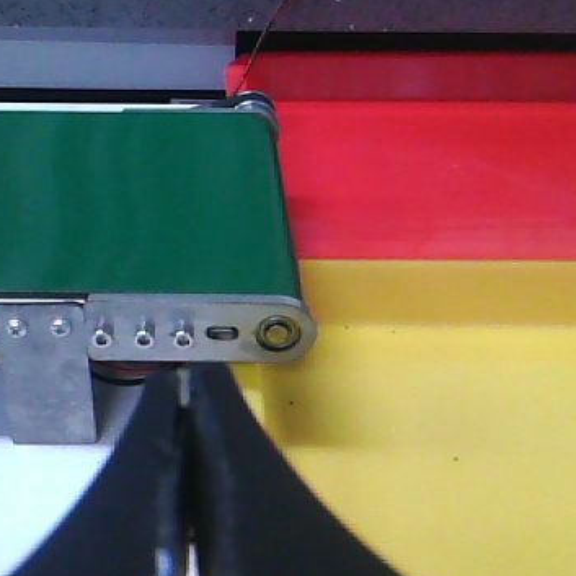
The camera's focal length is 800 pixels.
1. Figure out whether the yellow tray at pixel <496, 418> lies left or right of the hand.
My answer: right.
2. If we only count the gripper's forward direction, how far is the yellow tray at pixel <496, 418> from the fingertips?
Roughly 7.0 in ahead of the tips.
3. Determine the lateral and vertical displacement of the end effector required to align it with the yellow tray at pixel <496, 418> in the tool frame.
You'd move 4.8 in to the right and 4.8 in down.
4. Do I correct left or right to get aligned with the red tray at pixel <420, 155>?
Right, judging by the image.
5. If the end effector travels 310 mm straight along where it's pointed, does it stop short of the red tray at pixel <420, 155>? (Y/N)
Y
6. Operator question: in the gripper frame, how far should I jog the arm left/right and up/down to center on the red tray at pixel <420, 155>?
The sideways and vertical offset from the gripper's axis to the red tray at pixel <420, 155> is 5.8 in to the right and 3.0 in down.
